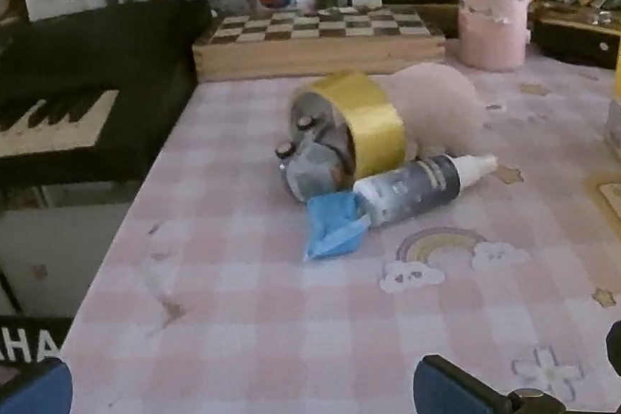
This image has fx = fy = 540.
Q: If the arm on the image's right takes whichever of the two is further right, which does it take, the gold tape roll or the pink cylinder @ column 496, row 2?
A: the pink cylinder
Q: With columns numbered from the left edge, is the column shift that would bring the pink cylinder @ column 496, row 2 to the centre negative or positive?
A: negative
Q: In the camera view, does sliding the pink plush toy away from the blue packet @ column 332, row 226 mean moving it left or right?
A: right
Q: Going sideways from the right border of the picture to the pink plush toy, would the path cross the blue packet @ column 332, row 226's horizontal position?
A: no
